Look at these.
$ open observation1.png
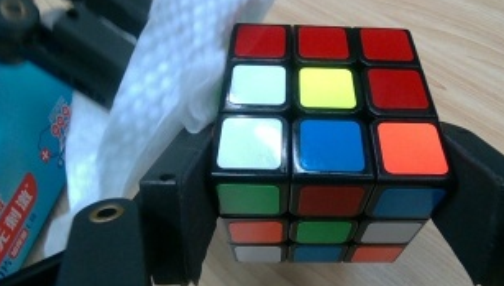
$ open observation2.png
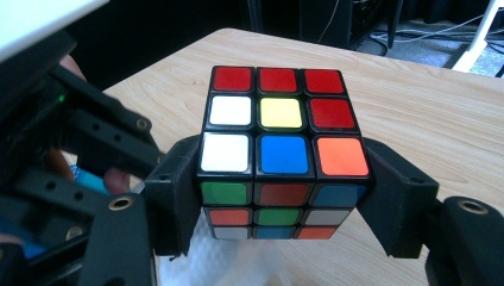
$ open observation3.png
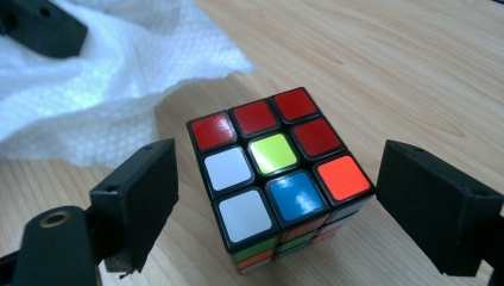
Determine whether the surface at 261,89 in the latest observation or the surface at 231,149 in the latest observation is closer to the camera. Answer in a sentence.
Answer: Pretty sure it's the surface at 231,149 in the latest observation.
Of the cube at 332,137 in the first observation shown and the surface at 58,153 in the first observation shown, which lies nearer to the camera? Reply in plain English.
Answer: Going with the cube at 332,137 in the first observation shown.
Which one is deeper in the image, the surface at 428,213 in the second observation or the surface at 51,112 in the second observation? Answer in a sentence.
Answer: It would be the surface at 51,112 in the second observation.
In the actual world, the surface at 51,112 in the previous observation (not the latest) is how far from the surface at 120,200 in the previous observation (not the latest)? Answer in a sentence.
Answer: It's about 0.068 m.
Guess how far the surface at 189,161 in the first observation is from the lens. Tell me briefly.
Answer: Estimated at 0.071 m.
